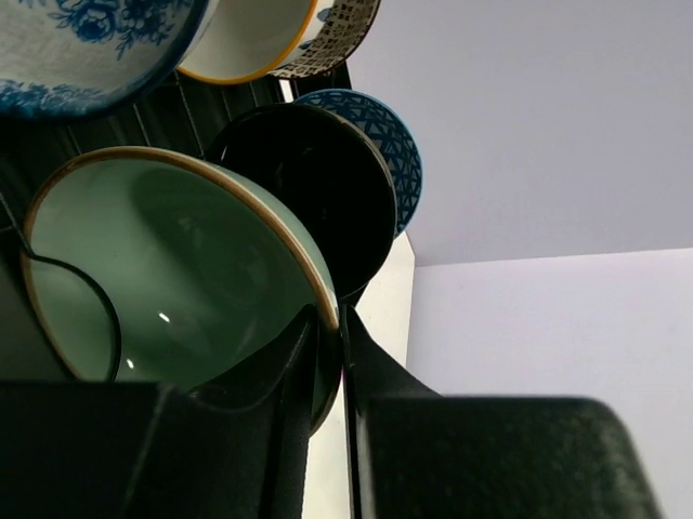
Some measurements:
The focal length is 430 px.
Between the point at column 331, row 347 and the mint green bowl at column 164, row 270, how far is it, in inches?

3.3 inches

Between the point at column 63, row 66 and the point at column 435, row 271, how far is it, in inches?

35.4 inches

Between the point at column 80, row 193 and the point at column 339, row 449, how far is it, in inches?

17.8 inches

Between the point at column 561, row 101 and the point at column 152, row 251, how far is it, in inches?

24.5 inches

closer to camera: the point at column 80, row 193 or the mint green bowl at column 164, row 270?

the point at column 80, row 193

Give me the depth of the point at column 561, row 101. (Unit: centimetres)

60.0 centimetres

